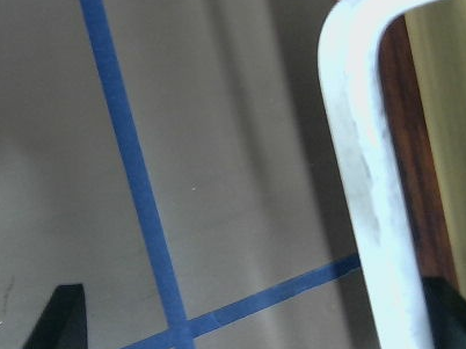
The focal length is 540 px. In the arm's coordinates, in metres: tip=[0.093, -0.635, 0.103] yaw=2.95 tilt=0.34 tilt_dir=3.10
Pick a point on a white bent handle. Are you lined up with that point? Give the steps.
White bent handle: at (358, 20)
Where the gripper would land: (160, 209)
Error right in the picture ≈ 0.019 m
Error up in the picture ≈ 0.078 m
Picture right, in the arm's axes = (cos(yaw), sin(yaw)) = (cos(2.95), sin(2.95)) = (-0.982, 0.190)
Picture up, in the arm's axes = (-sin(yaw), cos(yaw)) = (-0.190, -0.982)
Move = error right × picture right + error up × picture up = 0.019 × (-0.982, 0.190) + 0.078 × (-0.190, -0.982) = (-0.033, -0.073) m
Target = tip + move = (0.093, -0.635) + (-0.033, -0.073) = (0.060, -0.708) m
Length of the move = √((-0.033)² + (-0.073)²) = 0.080 m
Lined up (within 0.02 m)? 0.080 ≥ 0.02, so no
